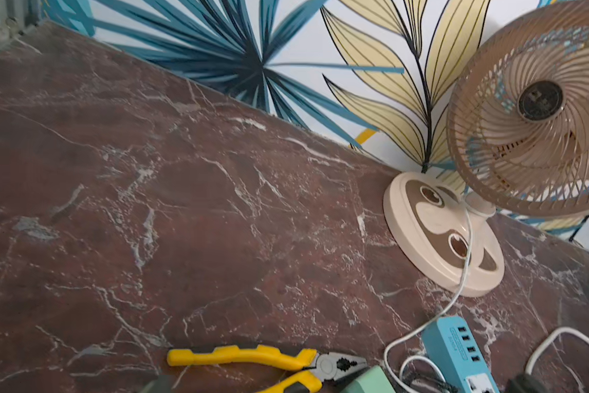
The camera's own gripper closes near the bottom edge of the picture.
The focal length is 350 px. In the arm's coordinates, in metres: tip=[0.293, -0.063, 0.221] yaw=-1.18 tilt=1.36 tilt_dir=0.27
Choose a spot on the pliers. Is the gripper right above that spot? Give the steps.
Pliers: at (280, 390)
Going straight down, the gripper lands: below the image
Offset right in the image ~ 0.052 m
Offset up in the image ~ 0.075 m
Image right, in the arm's axes = (cos(yaw), sin(yaw)) = (cos(-1.18), sin(-1.18)) = (0.381, -0.925)
Image up, in the arm's axes = (-sin(yaw), cos(yaw)) = (0.925, 0.381)
Move = offset right * image right + offset up * image up = 0.052 * (0.381, -0.925) + 0.075 * (0.925, 0.381) = (0.089, -0.020) m
New position = tip + move = (0.293, -0.063) + (0.089, -0.020) = (0.382, -0.083) m
Distance to move = sqrt(0.089**2 + (-0.020)**2) = 0.091 m
Lined up (within 0.02 m)? 0.091 >= 0.02, so no
